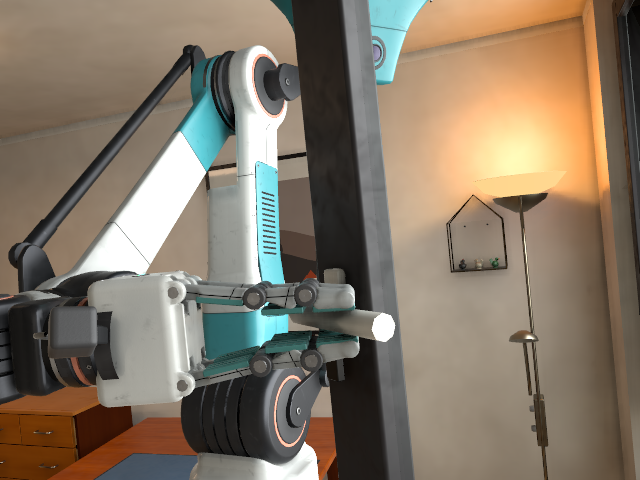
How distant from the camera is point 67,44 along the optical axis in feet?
6.733

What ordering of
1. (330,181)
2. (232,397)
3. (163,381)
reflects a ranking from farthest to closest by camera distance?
(232,397) > (330,181) > (163,381)

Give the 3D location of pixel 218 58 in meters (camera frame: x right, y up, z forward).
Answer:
(-0.133, 0.238, 0.712)

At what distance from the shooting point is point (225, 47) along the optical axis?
7.381 ft

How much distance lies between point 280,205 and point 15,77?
131.7 centimetres

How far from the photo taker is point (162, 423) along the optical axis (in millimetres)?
2852

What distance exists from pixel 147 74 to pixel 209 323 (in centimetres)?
212.4

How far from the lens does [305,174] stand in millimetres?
2751

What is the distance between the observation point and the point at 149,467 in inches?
90.11

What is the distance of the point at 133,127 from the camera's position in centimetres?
63.5

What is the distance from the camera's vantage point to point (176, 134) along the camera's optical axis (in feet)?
2.076

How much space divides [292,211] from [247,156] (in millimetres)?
2108

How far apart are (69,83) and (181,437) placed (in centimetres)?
175.2

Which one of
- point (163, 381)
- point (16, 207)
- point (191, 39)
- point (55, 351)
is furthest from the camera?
point (16, 207)

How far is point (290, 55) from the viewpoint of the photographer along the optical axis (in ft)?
7.976

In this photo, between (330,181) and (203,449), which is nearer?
(330,181)

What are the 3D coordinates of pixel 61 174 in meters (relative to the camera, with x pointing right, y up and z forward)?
(-1.588, 0.402, 3.334)

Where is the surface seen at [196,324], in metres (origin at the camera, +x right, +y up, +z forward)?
(-0.088, -0.060, 0.388)

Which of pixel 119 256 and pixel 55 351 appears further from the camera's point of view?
pixel 119 256

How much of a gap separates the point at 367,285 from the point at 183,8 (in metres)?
1.710

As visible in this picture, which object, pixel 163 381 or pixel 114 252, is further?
pixel 114 252

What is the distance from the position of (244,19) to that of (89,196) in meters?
1.783

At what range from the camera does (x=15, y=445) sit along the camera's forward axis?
9.091 feet
